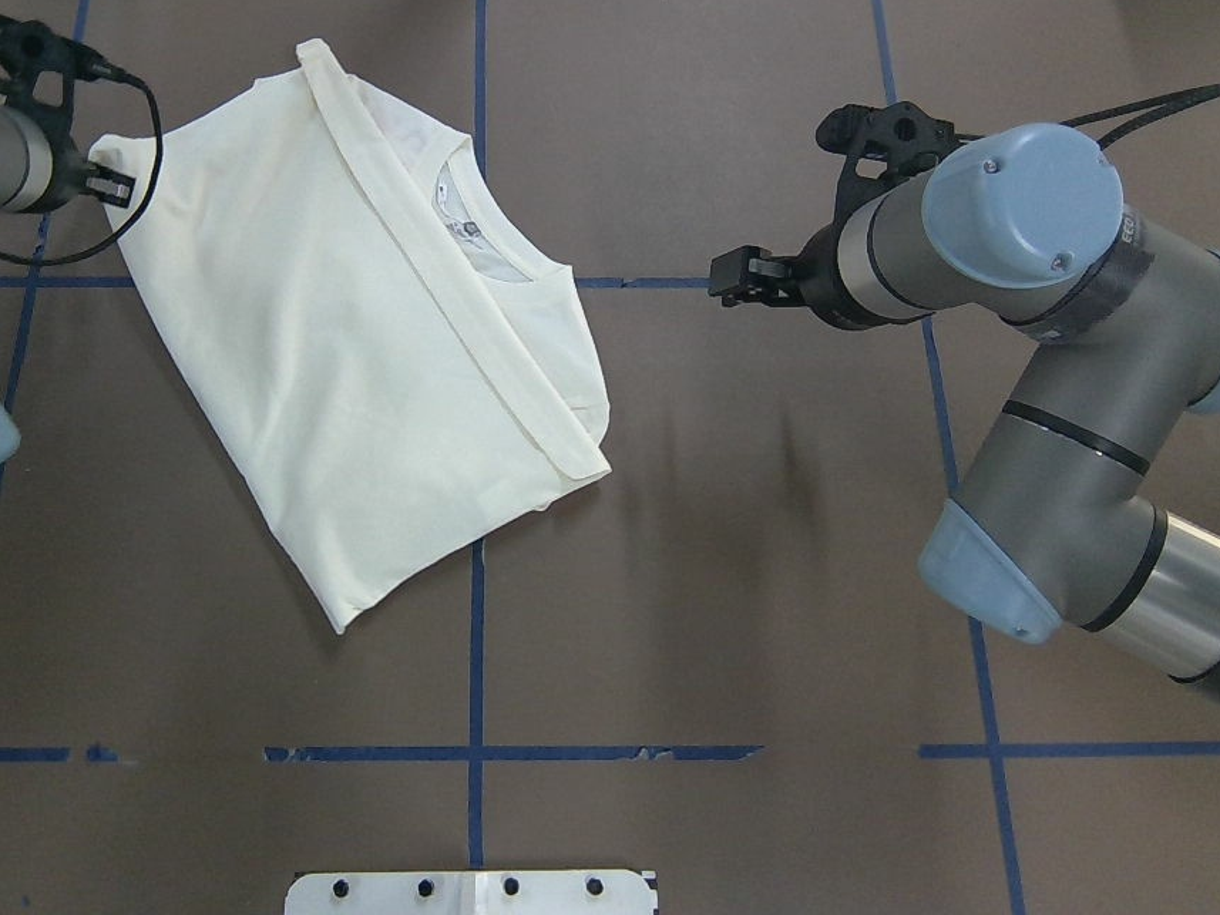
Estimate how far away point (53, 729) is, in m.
0.759
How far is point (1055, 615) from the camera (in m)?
0.515
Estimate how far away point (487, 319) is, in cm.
86.6
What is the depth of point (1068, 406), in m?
0.504
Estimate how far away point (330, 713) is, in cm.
76.6
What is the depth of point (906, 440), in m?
0.853
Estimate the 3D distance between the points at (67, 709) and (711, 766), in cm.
49.4
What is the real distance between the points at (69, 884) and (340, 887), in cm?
19.9
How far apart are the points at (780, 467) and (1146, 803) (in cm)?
36.5
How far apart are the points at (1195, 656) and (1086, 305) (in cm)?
18.2
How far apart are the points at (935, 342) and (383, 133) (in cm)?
54.0
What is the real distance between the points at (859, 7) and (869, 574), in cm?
58.6
